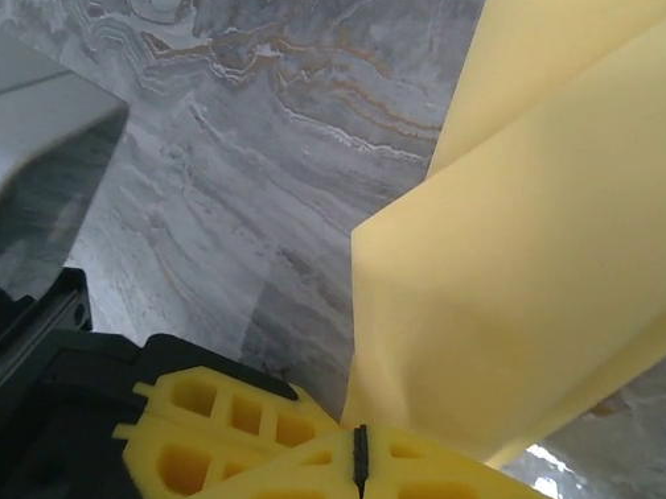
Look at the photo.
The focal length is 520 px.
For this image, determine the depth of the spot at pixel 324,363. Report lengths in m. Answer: 0.138 m
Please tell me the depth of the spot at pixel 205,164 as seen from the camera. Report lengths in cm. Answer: 16.9 cm
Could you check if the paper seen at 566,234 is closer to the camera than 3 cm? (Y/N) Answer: N
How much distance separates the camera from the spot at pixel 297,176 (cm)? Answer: 14.0 cm
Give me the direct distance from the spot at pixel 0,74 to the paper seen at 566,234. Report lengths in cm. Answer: 8.9 cm
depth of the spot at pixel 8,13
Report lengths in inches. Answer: 11.0 in
